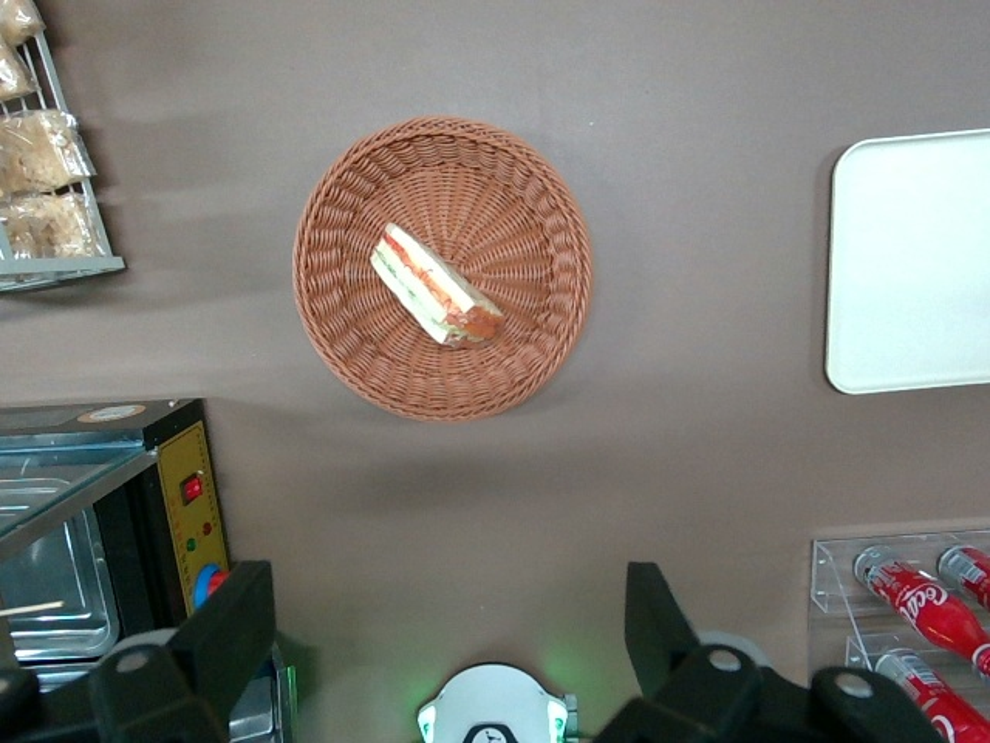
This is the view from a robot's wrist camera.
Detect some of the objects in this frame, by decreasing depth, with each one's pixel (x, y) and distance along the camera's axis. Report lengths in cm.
clear plastic bin: [848, 626]; 73.0 cm
white rectangular tray: [908, 308]; 64.2 cm
red soda bottle: [913, 686]; 60.9 cm
round brown wicker basket: [474, 191]; 60.6 cm
metal baking tray: [67, 564]; 59.7 cm
red soda bottle: [942, 618]; 58.7 cm
gray wire rack: [16, 274]; 58.6 cm
packaged bread: [61, 225]; 58.5 cm
packaged bread: [40, 150]; 56.9 cm
packaged bread: [447, 307]; 52.7 cm

